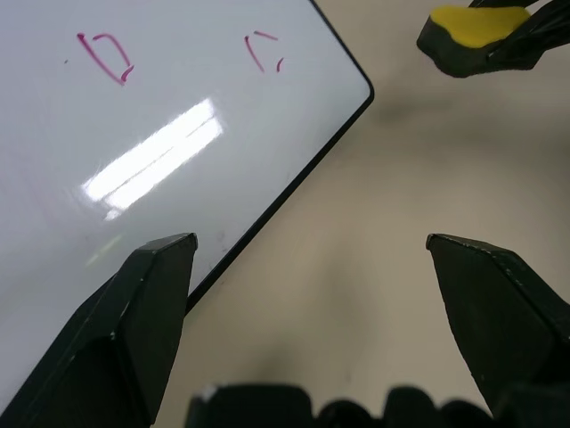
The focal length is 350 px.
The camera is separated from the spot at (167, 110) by 0.163 meters.
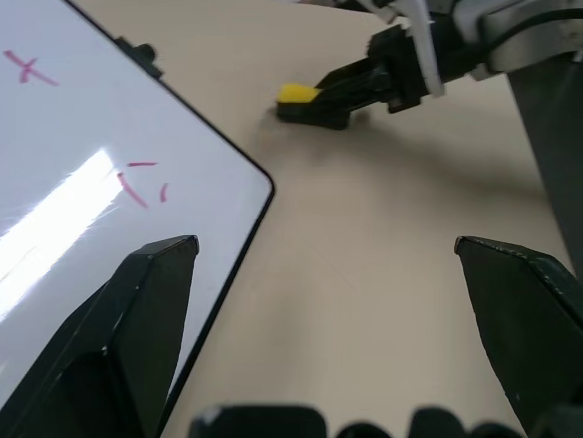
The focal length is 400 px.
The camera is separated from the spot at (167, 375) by 0.080 meters.
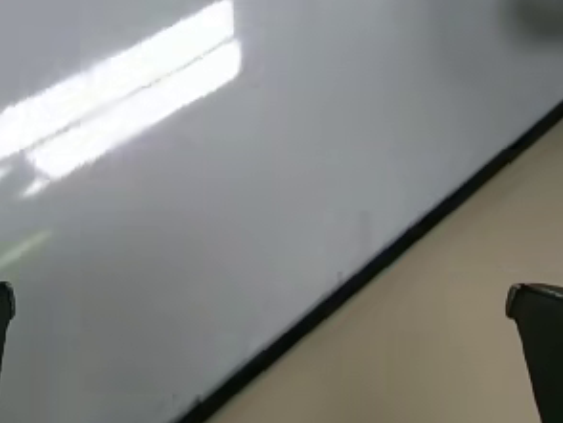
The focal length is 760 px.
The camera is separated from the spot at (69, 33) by 0.156 meters.
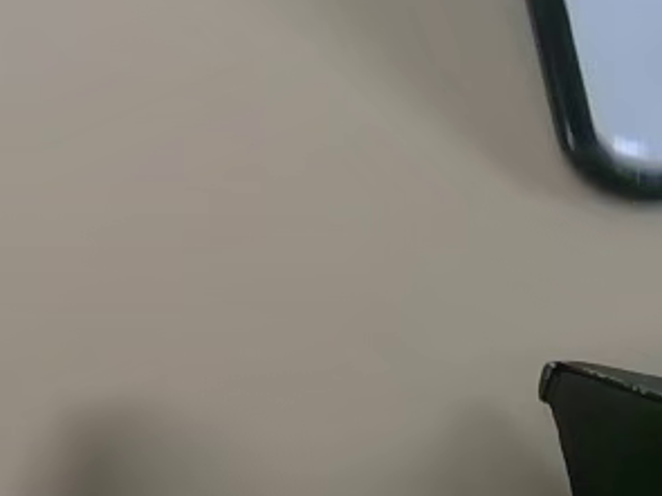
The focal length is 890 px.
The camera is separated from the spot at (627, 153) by 0.137 meters.
